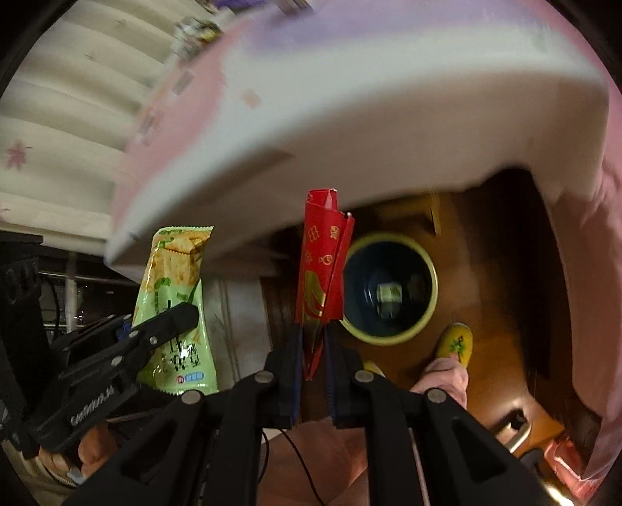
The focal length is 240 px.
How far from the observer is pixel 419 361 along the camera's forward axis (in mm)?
650

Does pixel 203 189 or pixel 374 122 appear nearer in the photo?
pixel 374 122

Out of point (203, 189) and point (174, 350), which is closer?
point (174, 350)

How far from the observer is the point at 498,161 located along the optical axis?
0.153 m

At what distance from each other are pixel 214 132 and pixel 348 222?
141 mm

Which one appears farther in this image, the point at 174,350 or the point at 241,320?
the point at 241,320

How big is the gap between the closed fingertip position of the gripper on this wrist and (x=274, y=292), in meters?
0.774

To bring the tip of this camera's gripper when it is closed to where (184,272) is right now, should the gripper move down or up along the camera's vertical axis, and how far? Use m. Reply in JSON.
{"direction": "up", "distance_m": 0.033}

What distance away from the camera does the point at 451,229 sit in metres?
0.635

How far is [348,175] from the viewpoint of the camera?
0.586 feet

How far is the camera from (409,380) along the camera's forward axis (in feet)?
2.158

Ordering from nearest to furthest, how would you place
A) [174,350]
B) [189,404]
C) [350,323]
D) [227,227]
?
1. [189,404]
2. [174,350]
3. [227,227]
4. [350,323]

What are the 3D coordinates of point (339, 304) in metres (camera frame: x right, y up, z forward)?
(0.014, -0.019, 0.121)

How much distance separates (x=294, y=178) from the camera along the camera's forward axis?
175 mm

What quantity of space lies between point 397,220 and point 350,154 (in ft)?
2.031

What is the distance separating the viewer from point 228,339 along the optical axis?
641 millimetres

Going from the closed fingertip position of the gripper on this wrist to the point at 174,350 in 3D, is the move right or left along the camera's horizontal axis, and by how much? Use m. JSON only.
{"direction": "left", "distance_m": 0.100}

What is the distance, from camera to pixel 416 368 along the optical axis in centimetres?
65.2

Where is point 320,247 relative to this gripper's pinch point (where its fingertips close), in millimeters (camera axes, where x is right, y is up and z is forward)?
(3, 46, -18)

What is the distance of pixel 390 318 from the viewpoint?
680 millimetres

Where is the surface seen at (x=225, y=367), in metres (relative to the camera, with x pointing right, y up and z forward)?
(-0.247, -0.284, 0.604)

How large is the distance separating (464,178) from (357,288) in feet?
1.624

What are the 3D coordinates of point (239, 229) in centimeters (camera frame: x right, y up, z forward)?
(-8.5, 4.5, 26.9)

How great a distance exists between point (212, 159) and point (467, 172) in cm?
22.1

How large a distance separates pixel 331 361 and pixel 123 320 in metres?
0.171

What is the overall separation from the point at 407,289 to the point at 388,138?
602mm

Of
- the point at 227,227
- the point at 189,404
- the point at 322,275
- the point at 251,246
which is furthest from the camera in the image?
the point at 251,246
